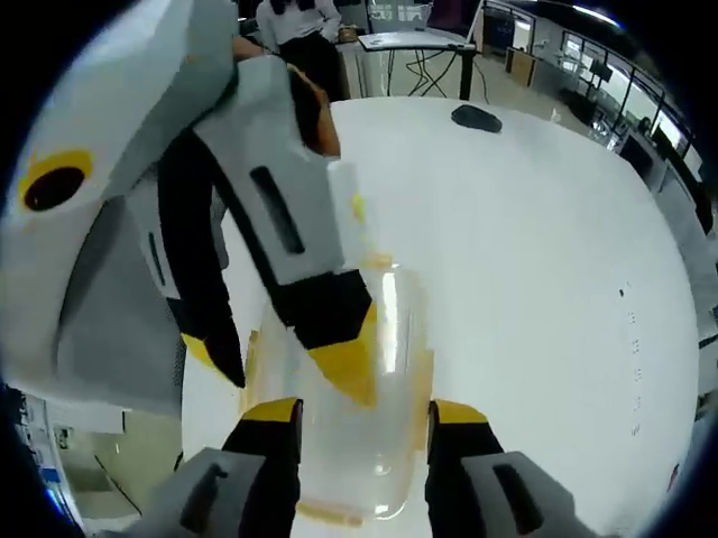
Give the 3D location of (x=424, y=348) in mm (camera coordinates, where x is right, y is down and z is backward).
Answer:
(57, 54, -201)

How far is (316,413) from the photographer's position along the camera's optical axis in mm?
188

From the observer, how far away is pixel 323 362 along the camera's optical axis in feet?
0.265

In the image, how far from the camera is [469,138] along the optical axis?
320 millimetres

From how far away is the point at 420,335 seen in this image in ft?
0.674

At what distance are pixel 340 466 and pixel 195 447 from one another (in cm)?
17.5

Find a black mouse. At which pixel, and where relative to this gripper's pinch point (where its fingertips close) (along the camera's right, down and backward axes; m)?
(477, 116), offset (0.211, -0.382, -0.194)

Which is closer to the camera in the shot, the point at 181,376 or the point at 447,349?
the point at 447,349

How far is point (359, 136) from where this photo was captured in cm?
34.4

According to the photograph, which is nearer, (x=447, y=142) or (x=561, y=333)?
(x=561, y=333)

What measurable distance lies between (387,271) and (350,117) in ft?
1.182

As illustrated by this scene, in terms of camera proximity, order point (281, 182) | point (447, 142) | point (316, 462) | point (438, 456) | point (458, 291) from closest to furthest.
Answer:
point (281, 182) < point (438, 456) < point (316, 462) < point (458, 291) < point (447, 142)

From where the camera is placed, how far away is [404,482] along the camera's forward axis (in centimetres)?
15.2

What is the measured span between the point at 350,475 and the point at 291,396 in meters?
0.093

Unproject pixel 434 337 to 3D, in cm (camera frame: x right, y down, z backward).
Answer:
(6.7, 4.6, -20.3)

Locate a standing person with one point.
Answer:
[297,22]

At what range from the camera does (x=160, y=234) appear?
0.068 meters

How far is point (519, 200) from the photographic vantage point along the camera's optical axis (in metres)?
0.256

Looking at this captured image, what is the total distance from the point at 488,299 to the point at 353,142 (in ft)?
1.024
